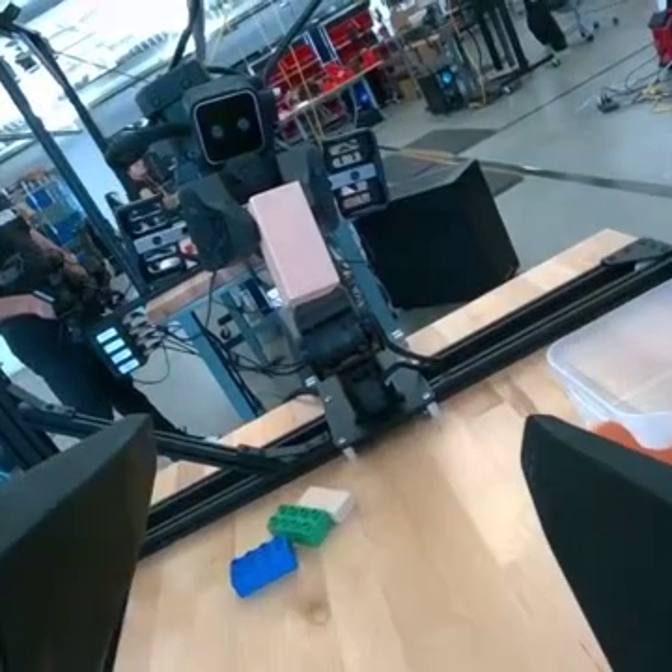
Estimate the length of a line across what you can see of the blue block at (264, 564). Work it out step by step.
Real size ≈ 6.6 cm
Opposite edges: (233, 582), (293, 549)
Apparent size = √((293 − 233)² + (582 − 549)²) = 68 px
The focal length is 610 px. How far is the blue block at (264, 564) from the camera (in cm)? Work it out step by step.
Depth = focal length × real size ÷ apparent size = 610 × 6.6 ÷ 68 = 59.2 cm
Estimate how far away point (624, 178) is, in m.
3.001
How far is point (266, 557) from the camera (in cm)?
58.3
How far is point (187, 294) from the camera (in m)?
1.896
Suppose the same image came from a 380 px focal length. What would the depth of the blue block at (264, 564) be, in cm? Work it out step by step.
Depth = focal length × real size ÷ apparent size = 380 × 6.6 ÷ 68 = 36.9 cm
